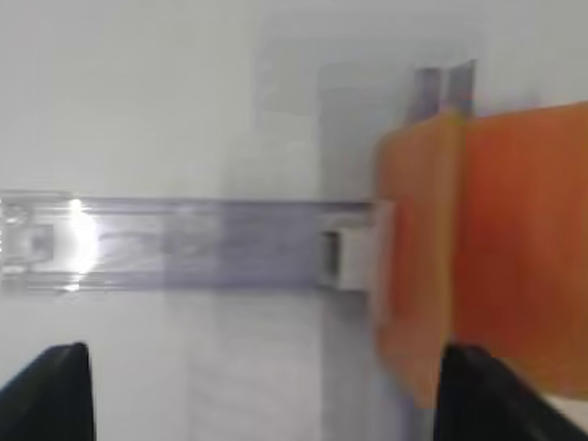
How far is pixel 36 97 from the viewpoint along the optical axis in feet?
0.954

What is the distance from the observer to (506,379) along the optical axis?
0.344 feet

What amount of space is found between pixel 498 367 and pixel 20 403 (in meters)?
0.062

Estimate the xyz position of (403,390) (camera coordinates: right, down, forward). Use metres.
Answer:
(0.042, 0.066, 0.311)

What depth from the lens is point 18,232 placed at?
0.294 meters

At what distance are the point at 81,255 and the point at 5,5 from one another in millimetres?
97

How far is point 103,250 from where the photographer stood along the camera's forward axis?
0.297 metres

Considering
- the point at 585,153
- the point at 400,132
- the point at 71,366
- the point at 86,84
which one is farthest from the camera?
the point at 86,84

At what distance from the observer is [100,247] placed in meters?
0.297

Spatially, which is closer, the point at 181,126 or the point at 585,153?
the point at 585,153

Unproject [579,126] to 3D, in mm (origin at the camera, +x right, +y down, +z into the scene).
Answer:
(79, -26, 222)

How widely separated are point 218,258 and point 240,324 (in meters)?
0.027

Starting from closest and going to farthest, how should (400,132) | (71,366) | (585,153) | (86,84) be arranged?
(71,366) < (585,153) < (400,132) < (86,84)

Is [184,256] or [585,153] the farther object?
[184,256]

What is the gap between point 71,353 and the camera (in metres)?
0.111

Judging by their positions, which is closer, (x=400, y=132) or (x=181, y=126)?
(x=400, y=132)

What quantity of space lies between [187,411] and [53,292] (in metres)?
0.068

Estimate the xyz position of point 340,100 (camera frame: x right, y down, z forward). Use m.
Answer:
(0.018, -0.046, 0.300)

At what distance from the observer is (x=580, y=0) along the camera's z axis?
30.5cm

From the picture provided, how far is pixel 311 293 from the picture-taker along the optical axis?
0.305 m

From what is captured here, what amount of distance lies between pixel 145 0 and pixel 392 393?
0.177 metres

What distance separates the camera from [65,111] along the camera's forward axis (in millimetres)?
292
